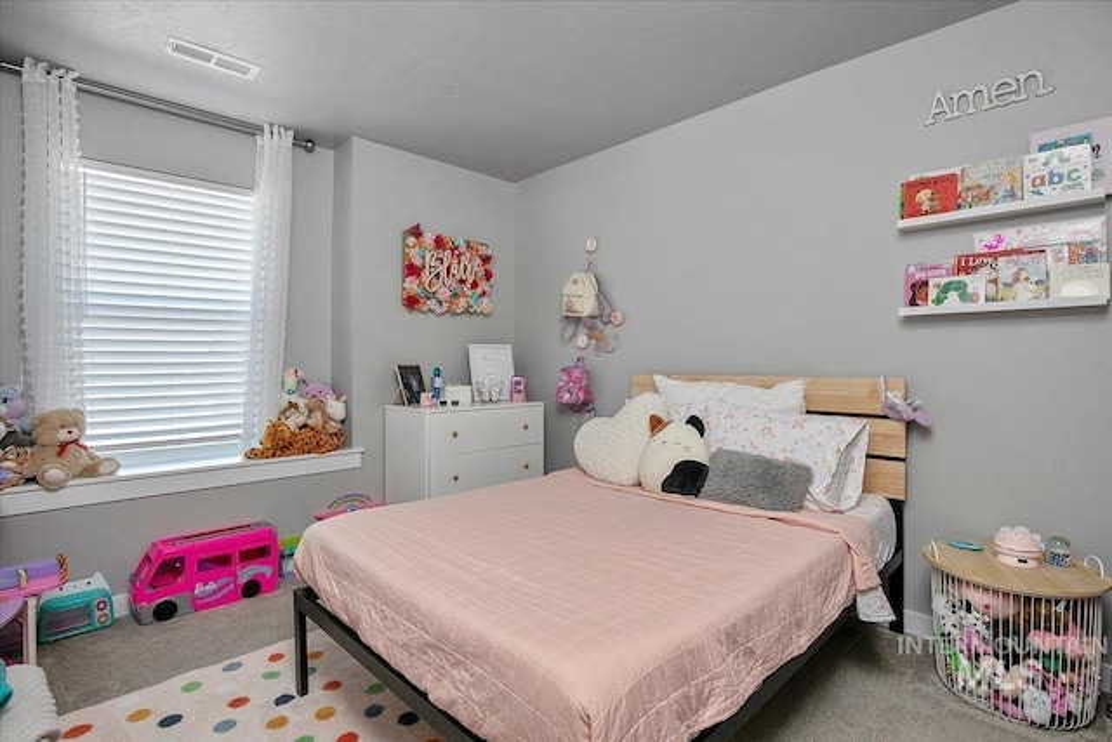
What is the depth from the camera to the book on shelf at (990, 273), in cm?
214.1
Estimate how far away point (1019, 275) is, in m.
2.049
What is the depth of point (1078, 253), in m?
1.956
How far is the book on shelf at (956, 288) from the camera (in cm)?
219.7
